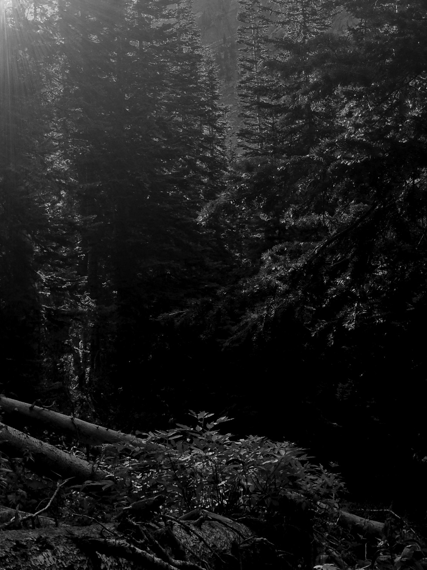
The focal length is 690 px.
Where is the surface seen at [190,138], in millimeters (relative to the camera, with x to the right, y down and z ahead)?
(-748, -4755, 22254)

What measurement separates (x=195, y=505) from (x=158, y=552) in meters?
1.59

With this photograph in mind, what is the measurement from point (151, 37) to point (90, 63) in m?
2.64

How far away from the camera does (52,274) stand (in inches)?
514

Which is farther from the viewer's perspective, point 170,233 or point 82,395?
point 170,233

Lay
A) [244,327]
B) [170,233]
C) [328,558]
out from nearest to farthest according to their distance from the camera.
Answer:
[244,327] < [328,558] < [170,233]

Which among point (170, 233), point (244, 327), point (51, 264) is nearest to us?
point (244, 327)

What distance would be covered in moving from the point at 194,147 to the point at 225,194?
15.1 metres

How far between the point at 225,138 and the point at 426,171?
2345 cm

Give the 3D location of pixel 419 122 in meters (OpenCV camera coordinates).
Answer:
(1.44, -1.14, 4.70)

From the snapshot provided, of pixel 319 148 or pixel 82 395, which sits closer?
pixel 319 148

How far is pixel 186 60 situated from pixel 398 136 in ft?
72.1

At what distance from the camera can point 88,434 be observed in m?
8.79

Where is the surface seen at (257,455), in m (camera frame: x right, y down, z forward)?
(0.41, 1.54, 6.55)

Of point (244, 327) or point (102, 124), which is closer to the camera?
point (244, 327)

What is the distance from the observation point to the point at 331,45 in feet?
21.7

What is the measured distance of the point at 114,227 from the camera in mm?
19104

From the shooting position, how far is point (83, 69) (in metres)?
20.6

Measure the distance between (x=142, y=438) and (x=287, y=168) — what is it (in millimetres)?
4252

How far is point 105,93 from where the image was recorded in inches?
812

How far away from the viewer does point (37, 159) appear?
40.8ft

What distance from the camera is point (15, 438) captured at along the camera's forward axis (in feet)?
24.1

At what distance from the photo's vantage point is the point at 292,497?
6206mm
